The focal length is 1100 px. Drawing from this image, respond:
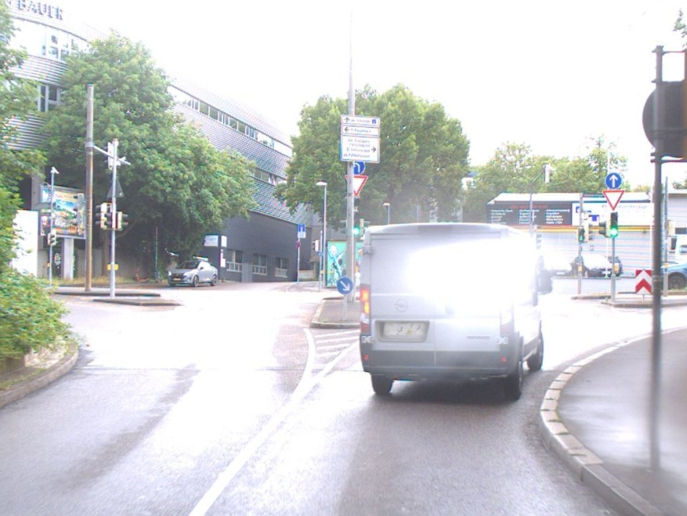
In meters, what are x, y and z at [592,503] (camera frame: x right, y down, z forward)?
(1.83, 1.71, 7.95)

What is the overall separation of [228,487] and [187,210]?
2459 inches

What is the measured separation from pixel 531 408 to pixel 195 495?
6.23 metres

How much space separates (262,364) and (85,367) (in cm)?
289

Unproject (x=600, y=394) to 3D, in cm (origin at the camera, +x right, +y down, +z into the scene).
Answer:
(319, 162, 1350)

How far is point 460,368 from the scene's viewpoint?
13.5 metres

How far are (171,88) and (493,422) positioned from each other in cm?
6301

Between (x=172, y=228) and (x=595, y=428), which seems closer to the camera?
(x=595, y=428)

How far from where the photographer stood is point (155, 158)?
220 feet

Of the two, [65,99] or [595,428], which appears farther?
[65,99]

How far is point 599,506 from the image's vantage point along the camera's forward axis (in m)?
7.92

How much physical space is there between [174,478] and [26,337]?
23.7 feet

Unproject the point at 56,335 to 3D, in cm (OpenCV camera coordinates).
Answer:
(-475, 122, 1818)

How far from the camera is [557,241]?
79411 mm

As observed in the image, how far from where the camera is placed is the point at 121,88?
2722 inches

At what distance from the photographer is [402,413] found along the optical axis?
13113 mm

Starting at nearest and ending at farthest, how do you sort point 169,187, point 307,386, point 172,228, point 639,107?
point 639,107 → point 307,386 → point 169,187 → point 172,228

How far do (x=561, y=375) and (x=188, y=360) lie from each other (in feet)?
22.2

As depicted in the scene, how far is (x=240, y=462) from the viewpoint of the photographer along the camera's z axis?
9.49 meters

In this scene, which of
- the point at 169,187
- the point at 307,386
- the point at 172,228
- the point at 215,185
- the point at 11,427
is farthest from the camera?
the point at 172,228

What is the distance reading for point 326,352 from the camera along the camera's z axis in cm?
2028

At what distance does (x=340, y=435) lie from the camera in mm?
11238
